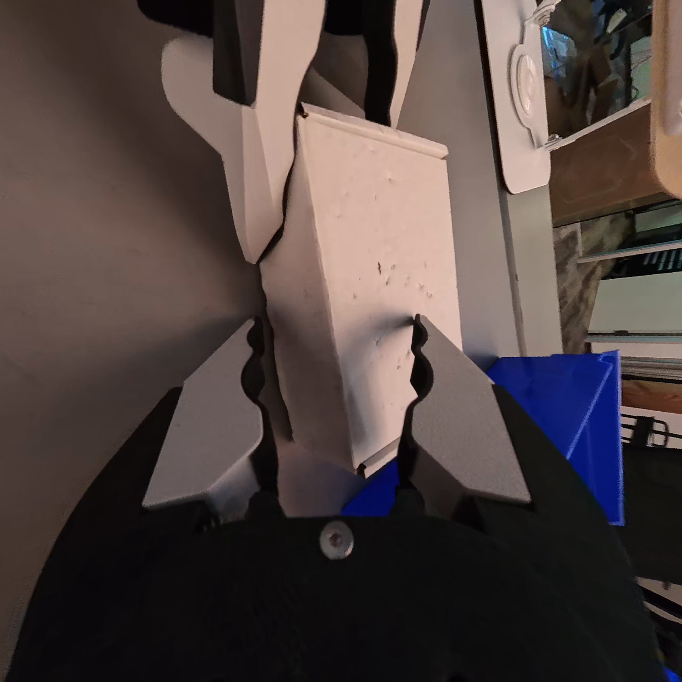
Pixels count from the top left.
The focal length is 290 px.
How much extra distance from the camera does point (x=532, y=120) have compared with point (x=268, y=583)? 31.7 cm
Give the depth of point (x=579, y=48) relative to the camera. 302.9 cm
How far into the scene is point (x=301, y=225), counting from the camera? 11.5 cm
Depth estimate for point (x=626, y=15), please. 327.4 cm
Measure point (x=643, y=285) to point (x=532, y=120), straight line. 458.6 cm
